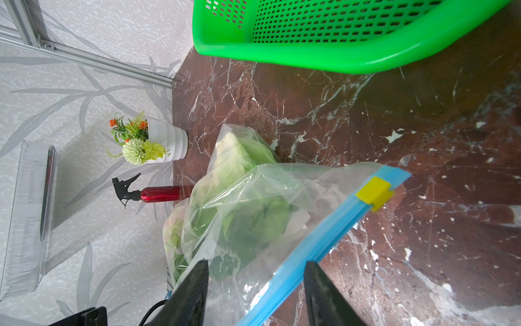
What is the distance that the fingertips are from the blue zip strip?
3.3 centimeters
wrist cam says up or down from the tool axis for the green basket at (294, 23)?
up
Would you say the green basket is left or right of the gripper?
right
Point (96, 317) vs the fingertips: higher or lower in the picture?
lower
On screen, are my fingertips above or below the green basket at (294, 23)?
below
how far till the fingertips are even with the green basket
25.7 centimeters
